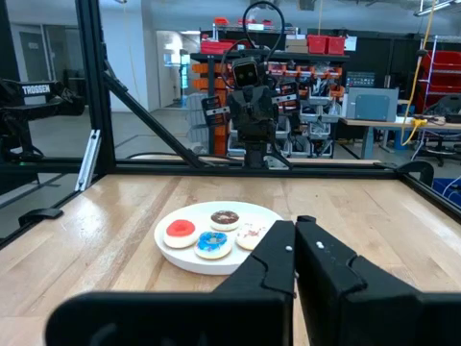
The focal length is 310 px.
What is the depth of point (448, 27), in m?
4.590
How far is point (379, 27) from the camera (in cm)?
450.7
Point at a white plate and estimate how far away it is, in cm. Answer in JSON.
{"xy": [196, 212], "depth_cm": 51.6}
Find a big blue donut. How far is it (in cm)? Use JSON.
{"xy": [213, 239], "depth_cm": 43.5}
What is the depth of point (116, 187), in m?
0.671
